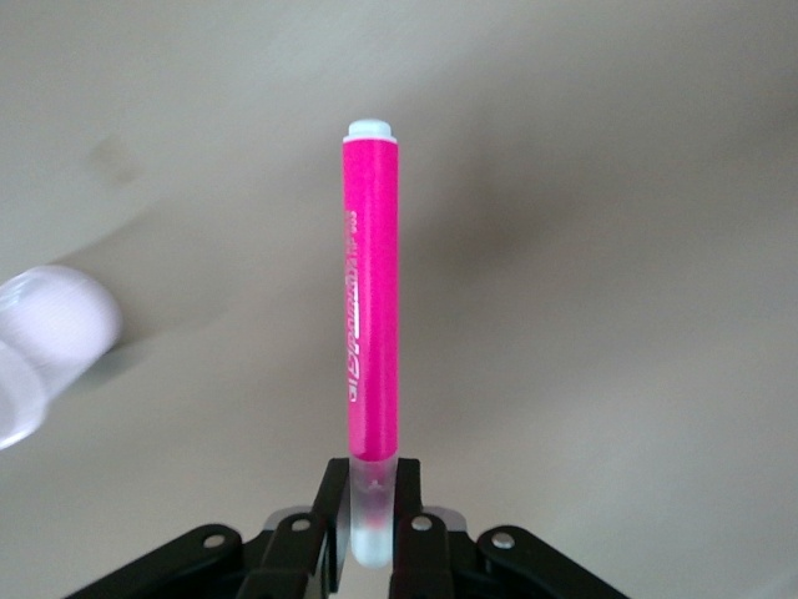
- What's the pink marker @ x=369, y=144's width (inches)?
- 0.5 in
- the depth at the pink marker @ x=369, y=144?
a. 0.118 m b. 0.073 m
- a. 0.118 m
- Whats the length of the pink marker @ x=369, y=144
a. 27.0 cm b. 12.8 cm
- b. 12.8 cm
